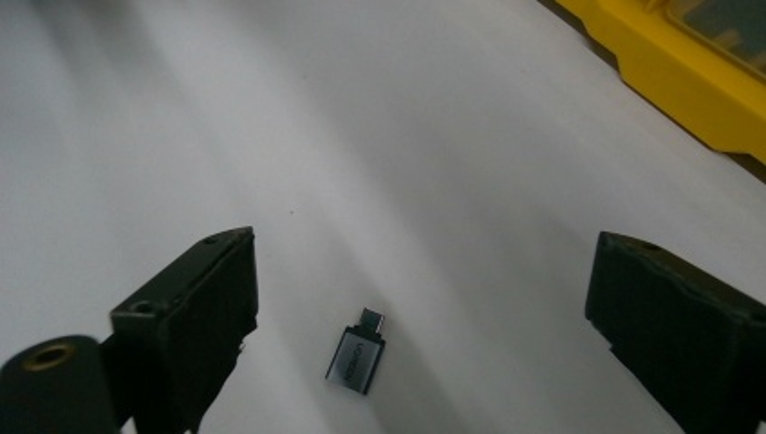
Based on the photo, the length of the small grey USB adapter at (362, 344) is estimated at 0.025 metres.
